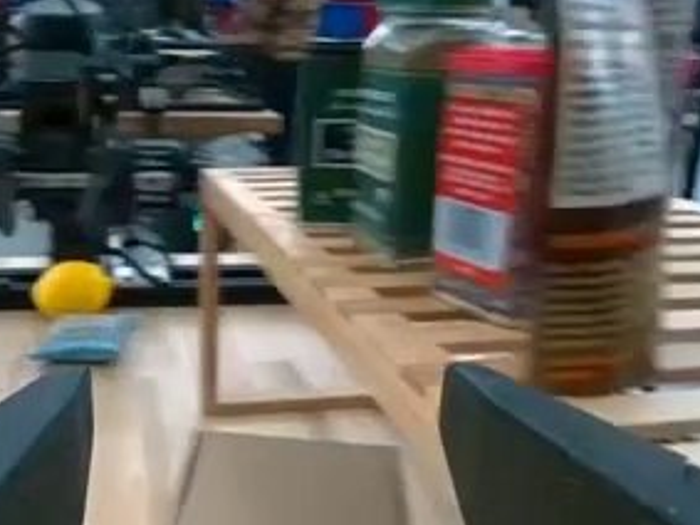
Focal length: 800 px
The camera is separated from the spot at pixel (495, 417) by 3.7 in.
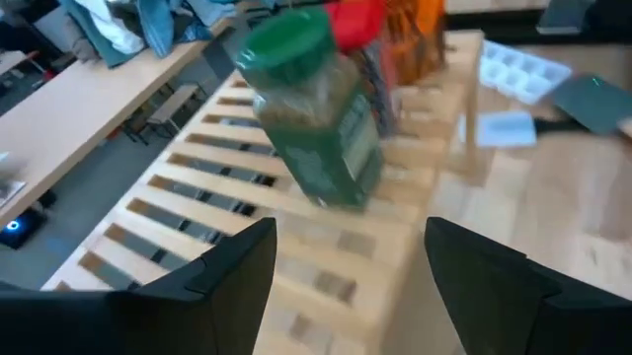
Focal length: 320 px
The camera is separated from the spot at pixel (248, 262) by 3.0 in.
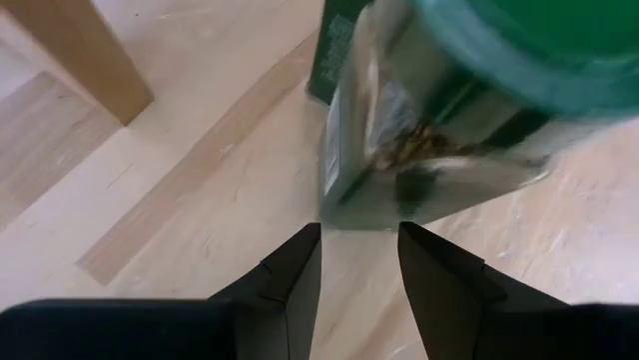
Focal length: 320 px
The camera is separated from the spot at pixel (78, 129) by 5.6 in.
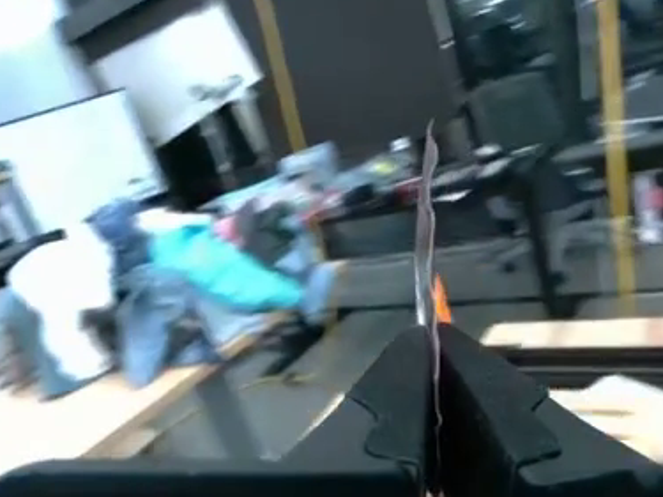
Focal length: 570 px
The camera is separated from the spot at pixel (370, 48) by 128.3 in.
